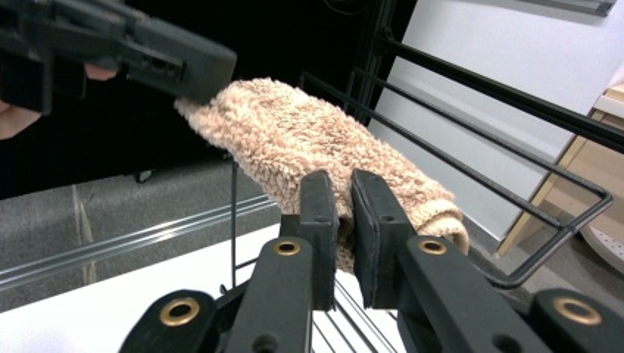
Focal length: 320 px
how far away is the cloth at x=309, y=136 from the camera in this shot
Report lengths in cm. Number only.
12.5
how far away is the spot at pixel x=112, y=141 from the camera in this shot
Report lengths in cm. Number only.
122.2
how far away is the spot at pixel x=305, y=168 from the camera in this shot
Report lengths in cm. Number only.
11.3
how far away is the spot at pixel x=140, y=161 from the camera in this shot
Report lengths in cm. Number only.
133.0
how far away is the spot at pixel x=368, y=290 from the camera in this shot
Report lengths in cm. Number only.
8.1
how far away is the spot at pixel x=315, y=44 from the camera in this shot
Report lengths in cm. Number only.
131.3
